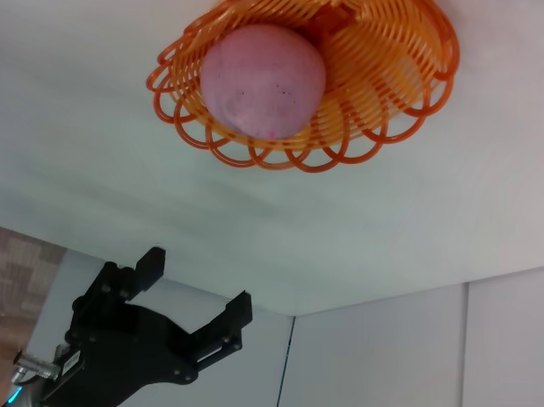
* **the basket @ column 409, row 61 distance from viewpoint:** 248mm
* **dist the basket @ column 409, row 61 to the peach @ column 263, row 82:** 68mm
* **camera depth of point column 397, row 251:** 518mm
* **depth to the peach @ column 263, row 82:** 246mm
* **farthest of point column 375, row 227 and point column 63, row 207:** Point column 63, row 207
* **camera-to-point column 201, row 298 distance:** 821mm
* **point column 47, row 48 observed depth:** 337mm
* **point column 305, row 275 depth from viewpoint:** 654mm
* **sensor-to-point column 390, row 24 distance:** 242mm
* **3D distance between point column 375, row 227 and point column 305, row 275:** 194mm
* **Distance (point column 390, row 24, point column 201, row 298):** 642mm
